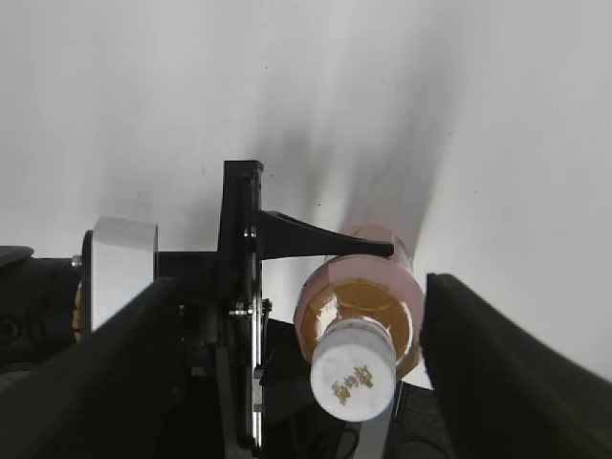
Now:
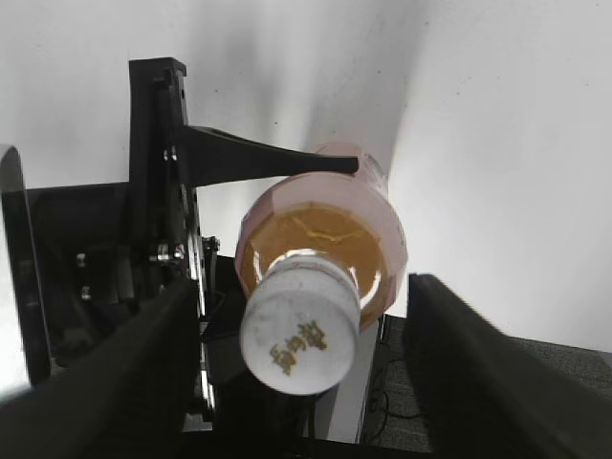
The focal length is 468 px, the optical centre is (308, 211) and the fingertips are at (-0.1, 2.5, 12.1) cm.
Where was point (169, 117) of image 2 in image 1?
[249, 203]
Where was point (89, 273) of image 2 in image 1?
[184, 321]
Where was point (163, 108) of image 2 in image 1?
[245, 197]
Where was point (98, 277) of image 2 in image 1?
[189, 325]
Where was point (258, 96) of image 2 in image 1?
[306, 182]
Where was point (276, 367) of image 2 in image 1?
[336, 398]
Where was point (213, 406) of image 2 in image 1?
[260, 445]
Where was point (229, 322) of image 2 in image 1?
[281, 371]
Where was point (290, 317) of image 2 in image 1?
[348, 361]
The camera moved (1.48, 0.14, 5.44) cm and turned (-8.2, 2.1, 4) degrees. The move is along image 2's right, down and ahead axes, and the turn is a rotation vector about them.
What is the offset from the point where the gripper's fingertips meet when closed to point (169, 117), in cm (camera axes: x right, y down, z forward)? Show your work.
In image 1: (249, 203)
Lens distortion: small
Without the rotation = (249, 203) rotated by (8.2, -2.1, -4) degrees = (228, 140)
Parallax in x = 228 - 169 = 59 px
Pixels from centre = 228 - 308 = -80 px
Depth = (focal length * move right - pixels from centre * move ahead) / parallax = (468 * 1.48 - (-80) * 5.44) / 59 = (692.64 - (-435.2)) / 59 = 1127.84 / 59 = 19.1 cm
Right of the camera = (x - centre x) * depth / focal length = (169 - 308) * 19.1 / 468 = -5.7 cm
Down from the camera = (y - centre y) * depth / focal length = (117 - 211) * 19.1 / 468 = -3.8 cm
Offset = (right, down, depth) - fingertips = (-5.7, -3.8, 19.1) - (-0.1, 2.5, 12.1) = (-5.6, -6.3, 7.0) cm
Would closing now pinch that exact spot? no
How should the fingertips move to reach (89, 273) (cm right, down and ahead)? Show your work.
In image 1: (184, 321)
Lens distortion: small
Without the rotation = (184, 321) rotated by (8.2, -2.1, -4) degrees = (174, 262)
Parallax in x = 174 - 89 = 85 px
Pixels from centre = 174 - 308 = -134 px
Depth = (focal length * move right - pixels from centre * move ahead) / parallax = (468 * 1.48 - (-134) * 5.44) / 85 = (692.64 - (-728.96)) / 85 = 1421.6 / 85 = 16.7 cm
Right of the camera = (x - centre x) * depth / focal length = (89 - 308) * 16.7 / 468 = -7.8 cm
Down from the camera = (y - centre y) * depth / focal length = (273 - 211) * 16.7 / 468 = 2.2 cm
Offset = (right, down, depth) - fingertips = (-7.8, 2.2, 16.7) - (-0.1, 2.5, 12.1) = (-7.7, -0.3, 4.6) cm
Would closing now pinch that exact spot? no
